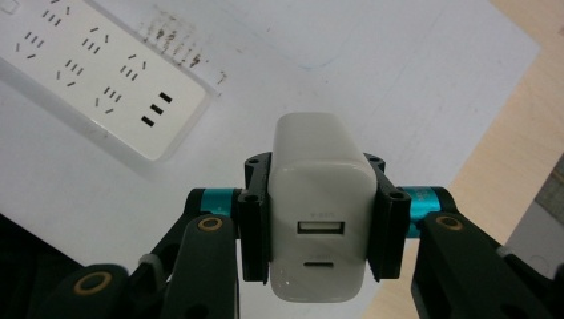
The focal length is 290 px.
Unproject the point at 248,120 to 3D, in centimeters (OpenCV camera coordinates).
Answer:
(-3.5, -4.3, 31.1)

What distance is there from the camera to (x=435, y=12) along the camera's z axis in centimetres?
33.4

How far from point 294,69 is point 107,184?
0.231 m

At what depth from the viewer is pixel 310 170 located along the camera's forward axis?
0.082 metres

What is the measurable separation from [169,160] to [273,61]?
153 millimetres

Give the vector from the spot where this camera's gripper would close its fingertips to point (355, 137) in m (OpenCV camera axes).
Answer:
(0.075, -0.034, 0.211)

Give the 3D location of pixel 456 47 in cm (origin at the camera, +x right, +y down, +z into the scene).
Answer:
(20.7, -13.3, 33.7)

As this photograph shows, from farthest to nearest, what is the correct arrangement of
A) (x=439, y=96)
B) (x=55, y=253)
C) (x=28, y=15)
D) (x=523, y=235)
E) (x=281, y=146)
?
1. (x=523, y=235)
2. (x=439, y=96)
3. (x=55, y=253)
4. (x=28, y=15)
5. (x=281, y=146)

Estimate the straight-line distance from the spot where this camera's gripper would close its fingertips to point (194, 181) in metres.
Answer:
0.217

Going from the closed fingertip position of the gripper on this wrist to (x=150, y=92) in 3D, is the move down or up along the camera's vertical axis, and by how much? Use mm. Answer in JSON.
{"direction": "up", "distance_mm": 72}

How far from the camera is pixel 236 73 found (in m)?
0.309

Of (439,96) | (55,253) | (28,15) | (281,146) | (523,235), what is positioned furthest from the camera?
(523,235)

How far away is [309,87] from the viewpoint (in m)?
0.318

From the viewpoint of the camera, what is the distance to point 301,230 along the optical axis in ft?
0.297

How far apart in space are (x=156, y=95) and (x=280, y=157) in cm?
22.6

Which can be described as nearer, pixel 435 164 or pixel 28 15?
pixel 28 15

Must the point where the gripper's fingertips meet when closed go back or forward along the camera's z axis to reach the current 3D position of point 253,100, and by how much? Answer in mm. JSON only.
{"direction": "forward", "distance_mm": 199}

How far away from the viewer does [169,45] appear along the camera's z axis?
0.990 ft

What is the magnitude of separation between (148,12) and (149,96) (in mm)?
99

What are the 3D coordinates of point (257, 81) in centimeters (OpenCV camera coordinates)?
(-2.5, -8.5, 31.2)

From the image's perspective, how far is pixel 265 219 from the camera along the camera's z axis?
3.37 inches

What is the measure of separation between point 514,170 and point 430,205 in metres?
0.356

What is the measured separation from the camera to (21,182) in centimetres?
28.5

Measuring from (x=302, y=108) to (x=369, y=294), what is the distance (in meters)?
0.222

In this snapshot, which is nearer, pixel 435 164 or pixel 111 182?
pixel 111 182

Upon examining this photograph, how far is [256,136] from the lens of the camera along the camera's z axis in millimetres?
312

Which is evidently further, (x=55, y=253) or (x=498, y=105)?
(x=498, y=105)
